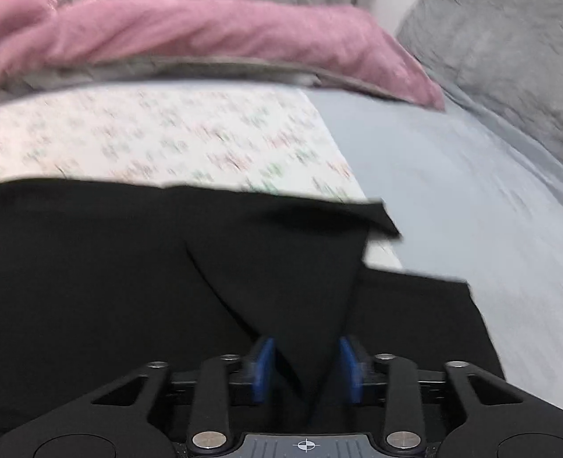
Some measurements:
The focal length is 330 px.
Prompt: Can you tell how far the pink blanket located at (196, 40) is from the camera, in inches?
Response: 23.9 in or so.

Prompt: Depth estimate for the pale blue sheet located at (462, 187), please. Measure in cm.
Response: It's 42.8 cm away.

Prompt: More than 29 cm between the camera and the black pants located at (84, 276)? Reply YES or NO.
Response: NO

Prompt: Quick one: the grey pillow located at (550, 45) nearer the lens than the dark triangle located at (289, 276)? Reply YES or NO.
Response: NO

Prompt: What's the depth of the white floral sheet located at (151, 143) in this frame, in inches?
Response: About 15.0 in from the camera.

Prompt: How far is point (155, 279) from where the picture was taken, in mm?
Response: It's about 193 mm away.

